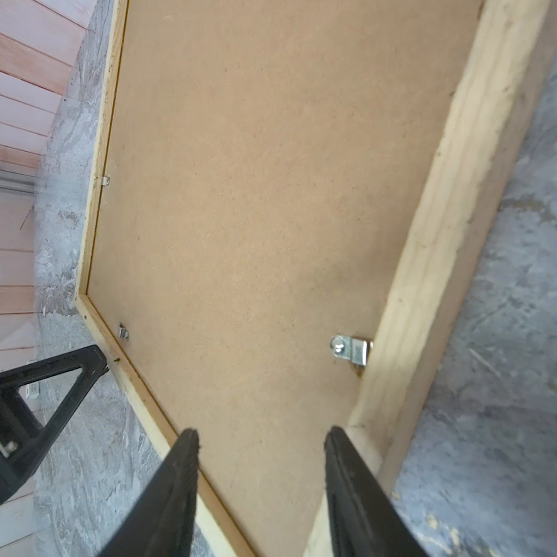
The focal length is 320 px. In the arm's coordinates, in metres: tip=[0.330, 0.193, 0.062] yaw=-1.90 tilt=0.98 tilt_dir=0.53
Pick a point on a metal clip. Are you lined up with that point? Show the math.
Metal clip: at (348, 348)
Where the gripper would land if it went straight down: (334, 414)
Offset right in the image ≈ 0.007 m
Offset up in the image ≈ 0.023 m
Image right, in the arm's axes = (cos(yaw), sin(yaw)) = (cos(-1.90), sin(-1.90)) = (-0.323, -0.946)
Image up, in the arm's axes = (-sin(yaw), cos(yaw)) = (0.946, -0.323)
Move = offset right * image right + offset up * image up = 0.007 * (-0.323, -0.946) + 0.023 * (0.946, -0.323) = (0.019, -0.014) m
Goal = tip + move = (0.330, 0.193) + (0.019, -0.014) = (0.349, 0.179) m
Length of the move = sqrt(0.019^2 + (-0.014)^2) = 0.024 m
Lined up (within 0.02 m)? 0.024 >= 0.02, so no
